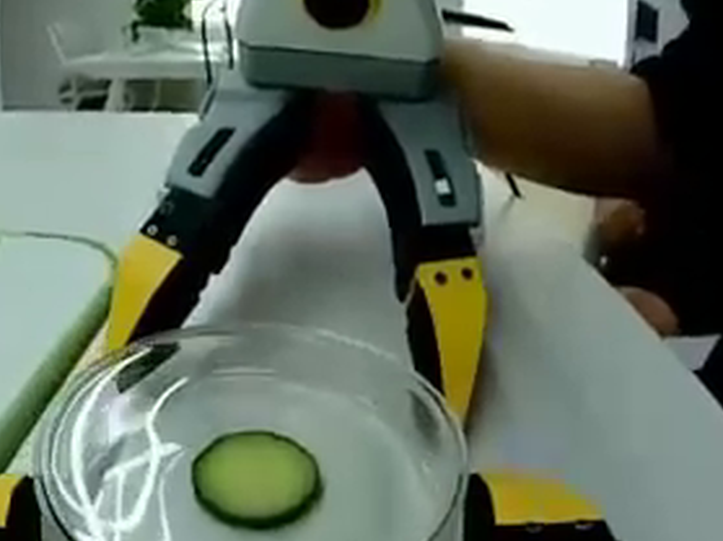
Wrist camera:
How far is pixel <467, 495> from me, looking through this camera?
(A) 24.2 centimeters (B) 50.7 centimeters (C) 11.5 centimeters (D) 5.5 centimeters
C
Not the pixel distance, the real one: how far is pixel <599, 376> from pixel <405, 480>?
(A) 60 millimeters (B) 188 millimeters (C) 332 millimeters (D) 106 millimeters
D
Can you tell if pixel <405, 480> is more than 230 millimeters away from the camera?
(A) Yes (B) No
B
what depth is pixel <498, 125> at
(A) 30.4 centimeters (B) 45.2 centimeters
A
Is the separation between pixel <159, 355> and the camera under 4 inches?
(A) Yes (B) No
B
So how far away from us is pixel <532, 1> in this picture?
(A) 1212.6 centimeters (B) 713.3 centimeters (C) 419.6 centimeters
C
